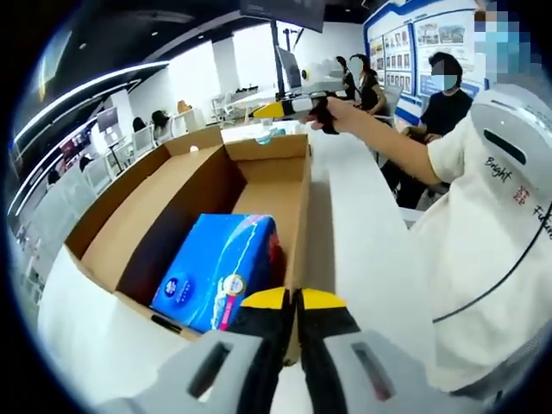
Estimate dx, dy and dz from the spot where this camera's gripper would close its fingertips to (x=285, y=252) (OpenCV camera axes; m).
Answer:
(-0.001, 0.002, 0.098)

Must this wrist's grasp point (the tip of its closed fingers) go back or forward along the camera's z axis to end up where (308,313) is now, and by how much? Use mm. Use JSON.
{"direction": "back", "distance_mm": 45}

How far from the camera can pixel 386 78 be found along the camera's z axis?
228.2 cm

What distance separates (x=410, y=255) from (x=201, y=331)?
247 millimetres

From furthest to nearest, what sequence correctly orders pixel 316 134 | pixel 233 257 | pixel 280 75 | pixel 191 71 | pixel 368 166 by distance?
pixel 191 71 > pixel 280 75 > pixel 316 134 > pixel 368 166 > pixel 233 257

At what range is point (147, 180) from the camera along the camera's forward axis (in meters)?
0.26

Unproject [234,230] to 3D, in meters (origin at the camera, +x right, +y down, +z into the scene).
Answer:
(-0.055, 0.021, 0.180)

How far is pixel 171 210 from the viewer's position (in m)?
0.18

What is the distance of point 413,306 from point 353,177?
0.862 ft

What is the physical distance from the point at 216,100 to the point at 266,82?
1.31 m

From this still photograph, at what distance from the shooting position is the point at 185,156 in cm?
30.0

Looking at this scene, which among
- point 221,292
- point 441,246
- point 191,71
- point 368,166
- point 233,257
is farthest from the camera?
point 191,71

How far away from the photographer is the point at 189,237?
0.18 m

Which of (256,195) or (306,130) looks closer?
(256,195)

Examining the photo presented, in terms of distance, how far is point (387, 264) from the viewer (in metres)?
0.19

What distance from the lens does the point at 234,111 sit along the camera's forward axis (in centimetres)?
372.4

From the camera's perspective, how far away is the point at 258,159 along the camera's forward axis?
1.036ft

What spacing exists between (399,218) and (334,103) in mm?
231

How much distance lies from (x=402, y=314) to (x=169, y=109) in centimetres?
547.7

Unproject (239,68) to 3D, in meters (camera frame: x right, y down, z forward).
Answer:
(-1.224, -3.551, 3.397)

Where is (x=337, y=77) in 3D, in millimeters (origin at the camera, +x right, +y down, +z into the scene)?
(91, -246, 260)

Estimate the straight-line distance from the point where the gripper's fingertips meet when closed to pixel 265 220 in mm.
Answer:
79

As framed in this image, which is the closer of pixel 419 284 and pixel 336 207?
pixel 419 284

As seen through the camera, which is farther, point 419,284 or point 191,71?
point 191,71

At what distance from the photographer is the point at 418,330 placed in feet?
0.40

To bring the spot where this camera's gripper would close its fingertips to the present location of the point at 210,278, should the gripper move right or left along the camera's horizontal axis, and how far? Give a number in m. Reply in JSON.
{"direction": "left", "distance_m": 0.064}

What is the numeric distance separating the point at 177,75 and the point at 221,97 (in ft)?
5.28
